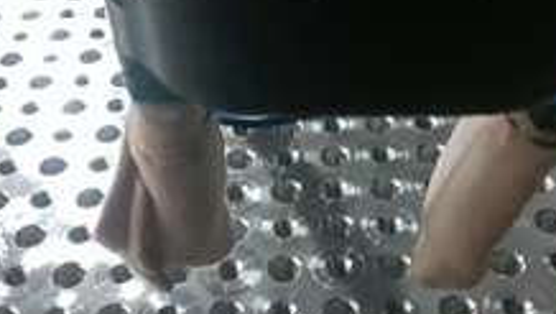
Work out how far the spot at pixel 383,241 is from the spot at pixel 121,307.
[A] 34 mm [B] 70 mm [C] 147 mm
B
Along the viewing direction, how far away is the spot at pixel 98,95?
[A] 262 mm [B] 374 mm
A
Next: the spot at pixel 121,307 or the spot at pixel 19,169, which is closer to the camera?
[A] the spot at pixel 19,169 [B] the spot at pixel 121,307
B
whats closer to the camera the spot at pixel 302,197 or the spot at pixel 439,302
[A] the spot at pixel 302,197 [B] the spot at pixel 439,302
B
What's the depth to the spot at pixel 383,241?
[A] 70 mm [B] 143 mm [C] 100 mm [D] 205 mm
D
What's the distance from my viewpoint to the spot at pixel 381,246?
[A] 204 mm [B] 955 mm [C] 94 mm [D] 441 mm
A
